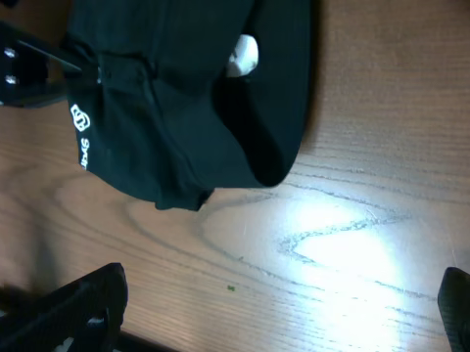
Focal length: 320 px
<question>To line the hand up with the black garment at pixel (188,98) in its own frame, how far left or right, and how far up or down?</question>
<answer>3.0 in left, 0.9 in up</answer>
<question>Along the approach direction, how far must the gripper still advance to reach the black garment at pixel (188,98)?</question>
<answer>7.1 in</answer>
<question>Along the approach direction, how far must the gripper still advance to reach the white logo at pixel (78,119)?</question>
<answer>8.3 in</answer>
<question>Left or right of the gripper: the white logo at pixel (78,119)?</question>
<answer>left</answer>
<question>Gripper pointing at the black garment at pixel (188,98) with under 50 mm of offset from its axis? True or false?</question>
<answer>false</answer>
